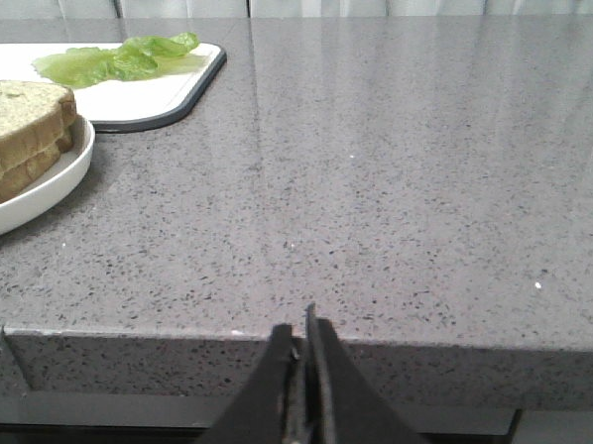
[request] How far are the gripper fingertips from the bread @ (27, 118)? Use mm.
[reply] 250
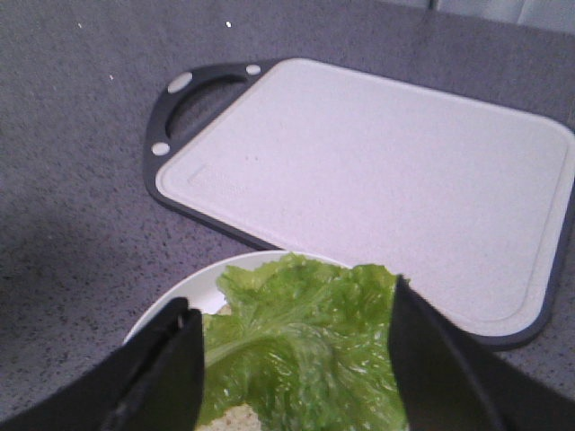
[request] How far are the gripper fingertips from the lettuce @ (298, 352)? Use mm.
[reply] 103
